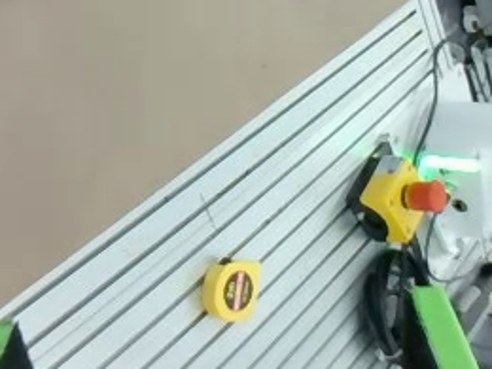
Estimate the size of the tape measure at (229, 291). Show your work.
Physical span: about 5.7 cm
Opposite edges: (228, 321), (232, 262)
Apparent span = sqrt((232 - 228)^2 + (321 - 262)^2) = 59 px
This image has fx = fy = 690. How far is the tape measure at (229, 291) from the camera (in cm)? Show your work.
Depth = focal length * physical span / apparent span = 690 * 5.7 / 59 = 66.7 cm
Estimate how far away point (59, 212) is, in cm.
38.9
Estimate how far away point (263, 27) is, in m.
0.51
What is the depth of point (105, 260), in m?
0.57
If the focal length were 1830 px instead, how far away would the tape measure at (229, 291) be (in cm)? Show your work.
Depth = focal length * physical span / apparent span = 1830 * 5.7 / 59 = 176.8 cm
